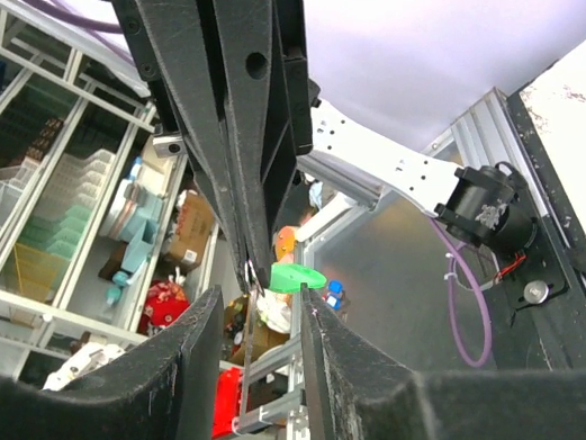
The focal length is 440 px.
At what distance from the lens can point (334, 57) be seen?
0.728 metres

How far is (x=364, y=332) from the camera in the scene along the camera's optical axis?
0.783 metres

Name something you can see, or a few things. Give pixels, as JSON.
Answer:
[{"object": "thin silver key", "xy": [249, 329]}, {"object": "green tag", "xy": [297, 276]}]

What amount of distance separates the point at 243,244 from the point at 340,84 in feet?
2.156

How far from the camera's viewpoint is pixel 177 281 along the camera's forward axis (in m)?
2.171

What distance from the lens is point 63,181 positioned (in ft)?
7.608

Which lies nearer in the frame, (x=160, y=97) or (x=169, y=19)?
(x=169, y=19)

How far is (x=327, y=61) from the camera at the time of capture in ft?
2.407

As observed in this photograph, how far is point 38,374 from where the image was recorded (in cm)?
216.6

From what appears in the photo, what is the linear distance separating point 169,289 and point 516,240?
5.882 feet

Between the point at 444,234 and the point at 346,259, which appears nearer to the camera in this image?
the point at 444,234

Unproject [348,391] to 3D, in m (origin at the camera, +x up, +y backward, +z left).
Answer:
(-0.025, -0.063, -0.008)

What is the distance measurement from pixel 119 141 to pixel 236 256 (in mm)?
2797

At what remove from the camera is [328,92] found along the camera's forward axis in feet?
2.555

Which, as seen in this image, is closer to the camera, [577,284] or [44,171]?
[577,284]

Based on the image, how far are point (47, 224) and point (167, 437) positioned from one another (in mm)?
2354

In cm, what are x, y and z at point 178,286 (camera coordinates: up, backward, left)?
(-32.3, -212.1, 55.9)

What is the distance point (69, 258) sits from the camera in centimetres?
197.5
